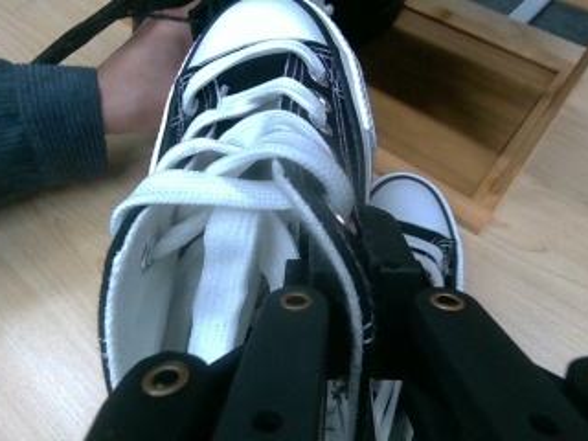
By my estimate, the spot at pixel [548, 39] is 408 mm from the camera.
The picture puts the spot at pixel [476, 327] at a depth of 64 mm.
The depth at the spot at pixel [35, 201] is 343 mm.
Relative to the camera, the spot at pixel [35, 43] sits at a depth of 450 mm.
The picture puts the spot at pixel [188, 33] at a depth of 276 mm.
The 3D distance between the spot at pixel [188, 33] and the spot at pixel [35, 201] comes to 195 mm.
Straight-line distance, the spot at pixel [441, 171] to the spot at pixel [236, 307]: 279 mm.
